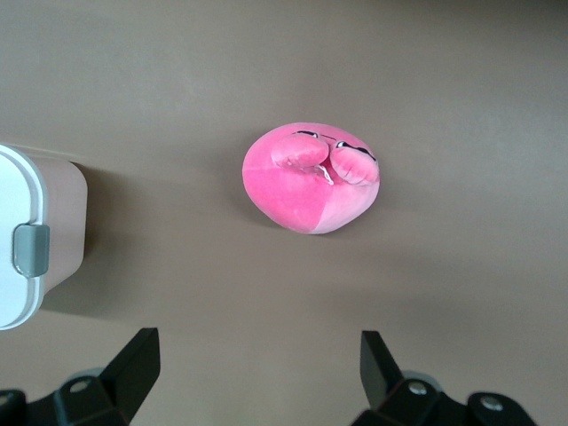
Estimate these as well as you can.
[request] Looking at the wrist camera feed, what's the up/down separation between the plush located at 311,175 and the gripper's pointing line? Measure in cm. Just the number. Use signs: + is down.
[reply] -7.7
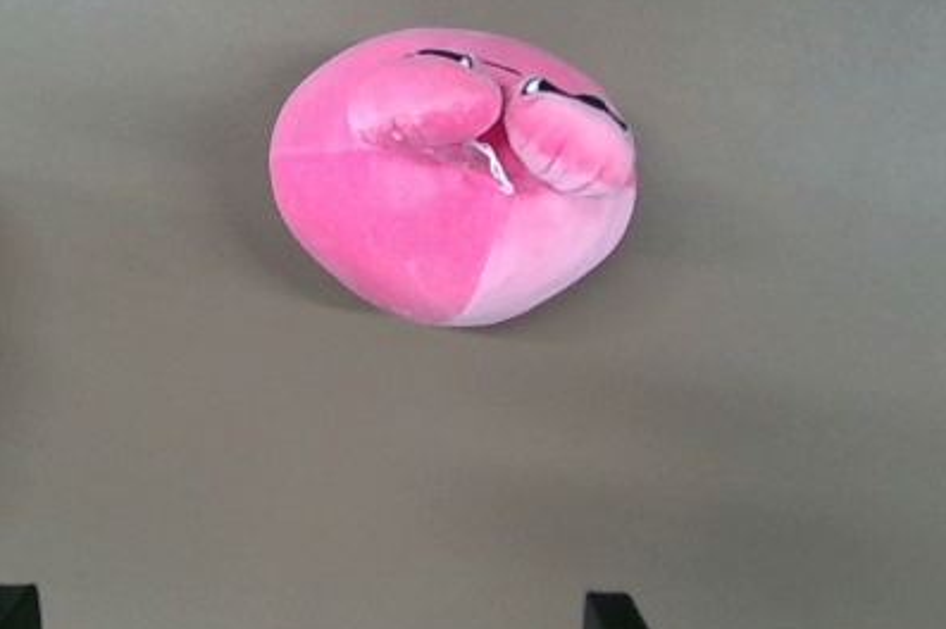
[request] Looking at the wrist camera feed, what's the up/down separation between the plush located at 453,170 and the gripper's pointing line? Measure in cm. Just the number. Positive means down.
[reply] -7.9
